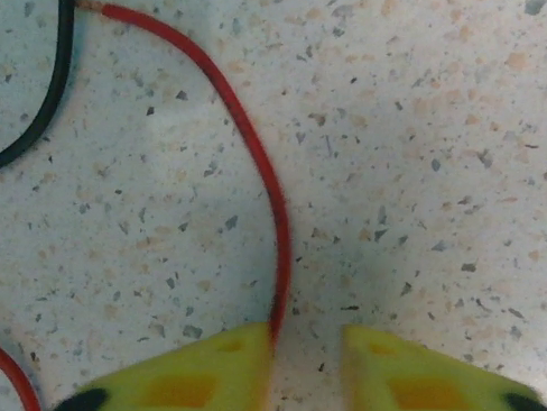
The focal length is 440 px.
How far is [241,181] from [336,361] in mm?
46

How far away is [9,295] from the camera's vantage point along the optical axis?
117 millimetres

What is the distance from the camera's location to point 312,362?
10.0 centimetres

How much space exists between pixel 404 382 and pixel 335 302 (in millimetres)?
29

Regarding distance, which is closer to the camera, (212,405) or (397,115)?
(212,405)

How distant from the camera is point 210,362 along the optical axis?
0.245ft

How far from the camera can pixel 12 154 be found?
10.9cm

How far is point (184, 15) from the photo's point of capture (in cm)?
9.8

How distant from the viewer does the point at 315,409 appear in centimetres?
10.2

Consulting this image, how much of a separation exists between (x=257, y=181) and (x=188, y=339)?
0.04m

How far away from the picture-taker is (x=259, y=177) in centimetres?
9.8

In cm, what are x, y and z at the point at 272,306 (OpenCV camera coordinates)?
(0.0, 2.3, 10.1)

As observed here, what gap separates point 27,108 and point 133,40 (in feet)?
0.11

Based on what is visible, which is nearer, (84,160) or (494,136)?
(494,136)

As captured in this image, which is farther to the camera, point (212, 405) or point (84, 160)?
point (84, 160)

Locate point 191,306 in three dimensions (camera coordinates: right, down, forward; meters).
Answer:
(-0.019, 0.024, 0.106)

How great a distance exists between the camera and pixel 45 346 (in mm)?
116

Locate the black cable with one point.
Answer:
[52, 87]
